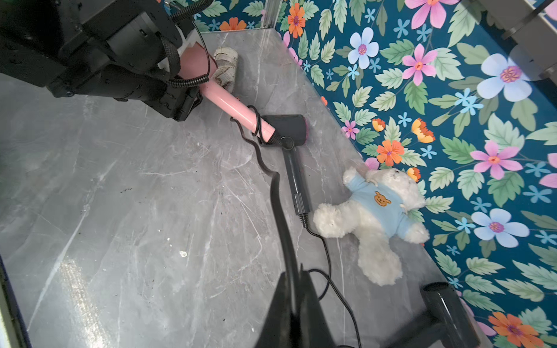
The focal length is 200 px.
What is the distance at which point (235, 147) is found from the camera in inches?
19.23

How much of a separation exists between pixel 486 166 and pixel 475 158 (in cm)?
2.3

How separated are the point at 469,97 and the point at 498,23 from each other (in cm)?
12.1

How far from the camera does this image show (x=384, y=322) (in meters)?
0.441

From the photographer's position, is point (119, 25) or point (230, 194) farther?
point (230, 194)

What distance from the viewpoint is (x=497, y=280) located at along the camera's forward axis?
444 millimetres

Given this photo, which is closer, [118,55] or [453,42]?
[118,55]

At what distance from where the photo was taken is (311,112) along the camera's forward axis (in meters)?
0.605

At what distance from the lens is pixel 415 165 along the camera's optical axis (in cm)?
50.0

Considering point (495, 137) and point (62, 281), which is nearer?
point (62, 281)

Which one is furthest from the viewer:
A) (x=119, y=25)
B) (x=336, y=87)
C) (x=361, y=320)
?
(x=336, y=87)

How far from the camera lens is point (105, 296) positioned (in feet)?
1.062

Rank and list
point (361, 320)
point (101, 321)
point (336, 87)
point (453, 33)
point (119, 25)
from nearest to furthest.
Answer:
1. point (119, 25)
2. point (101, 321)
3. point (453, 33)
4. point (361, 320)
5. point (336, 87)

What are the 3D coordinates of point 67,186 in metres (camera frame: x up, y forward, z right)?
(-0.020, 0.361, -0.361)

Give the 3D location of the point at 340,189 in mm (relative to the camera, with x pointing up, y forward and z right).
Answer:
(-39, 543, 174)

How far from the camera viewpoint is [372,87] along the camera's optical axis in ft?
1.685

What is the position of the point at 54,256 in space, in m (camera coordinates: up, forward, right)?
(-0.117, 0.324, -0.340)

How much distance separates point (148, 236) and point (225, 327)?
201 millimetres

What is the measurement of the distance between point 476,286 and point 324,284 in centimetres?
41.3

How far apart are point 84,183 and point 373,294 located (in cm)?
62.2

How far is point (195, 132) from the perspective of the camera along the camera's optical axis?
470 mm

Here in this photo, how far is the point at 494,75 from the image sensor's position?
332 mm

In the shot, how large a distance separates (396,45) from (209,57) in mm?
411
